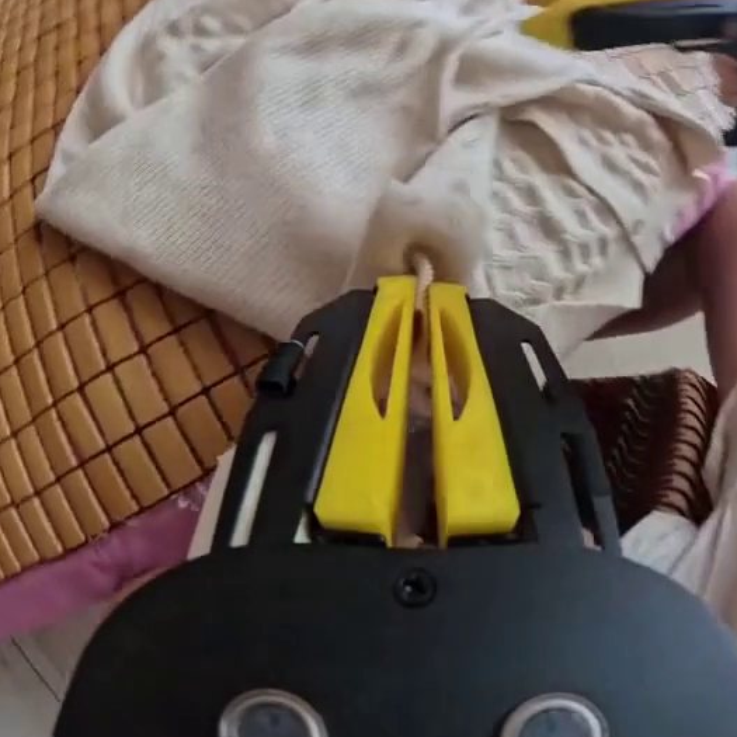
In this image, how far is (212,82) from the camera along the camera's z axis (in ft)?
0.771

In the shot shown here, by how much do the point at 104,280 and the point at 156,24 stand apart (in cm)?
23.5

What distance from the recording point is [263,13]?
0.247 m

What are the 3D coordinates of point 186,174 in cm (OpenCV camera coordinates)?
(-12.4, -11.9, 22.5)

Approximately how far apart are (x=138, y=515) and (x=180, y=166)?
22.2cm

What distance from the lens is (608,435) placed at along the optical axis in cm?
34.3

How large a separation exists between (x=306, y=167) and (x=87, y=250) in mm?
164

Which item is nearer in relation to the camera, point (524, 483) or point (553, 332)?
point (524, 483)

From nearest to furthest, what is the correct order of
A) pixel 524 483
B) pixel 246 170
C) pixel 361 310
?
pixel 524 483
pixel 361 310
pixel 246 170

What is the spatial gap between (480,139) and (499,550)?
0.935 ft

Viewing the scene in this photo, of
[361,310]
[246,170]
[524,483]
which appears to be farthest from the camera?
[246,170]

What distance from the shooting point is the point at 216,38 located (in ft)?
0.786

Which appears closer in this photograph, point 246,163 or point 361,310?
point 361,310

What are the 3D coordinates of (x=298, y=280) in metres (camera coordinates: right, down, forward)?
(-0.043, -0.052, 0.233)

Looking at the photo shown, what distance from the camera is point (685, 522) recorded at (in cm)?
24.5

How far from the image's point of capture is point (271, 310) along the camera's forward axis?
0.769 ft

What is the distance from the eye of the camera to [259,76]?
9.43 inches

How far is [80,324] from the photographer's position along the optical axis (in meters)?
0.225

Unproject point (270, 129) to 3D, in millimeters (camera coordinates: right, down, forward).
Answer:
(-74, -159, 237)

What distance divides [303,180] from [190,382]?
145 mm

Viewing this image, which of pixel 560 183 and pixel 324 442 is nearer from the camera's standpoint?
pixel 324 442

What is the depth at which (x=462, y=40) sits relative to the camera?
0.261 metres
